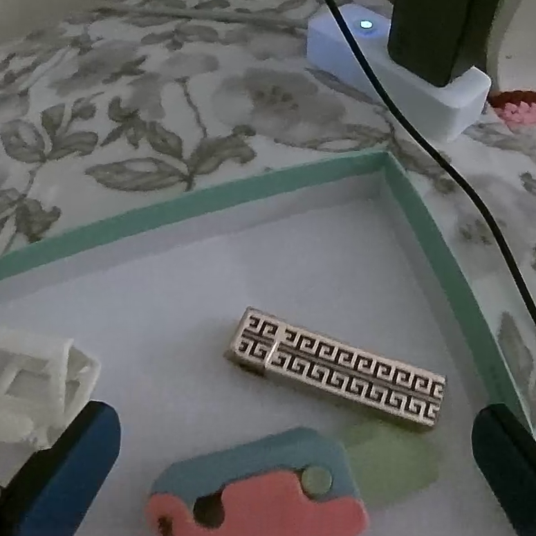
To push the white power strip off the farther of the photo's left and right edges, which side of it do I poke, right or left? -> Right
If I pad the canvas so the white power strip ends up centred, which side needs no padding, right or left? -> Left
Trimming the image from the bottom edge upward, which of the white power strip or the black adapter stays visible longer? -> The black adapter
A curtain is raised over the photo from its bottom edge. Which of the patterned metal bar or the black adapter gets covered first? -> The patterned metal bar
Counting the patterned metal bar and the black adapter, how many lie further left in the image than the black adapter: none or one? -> One
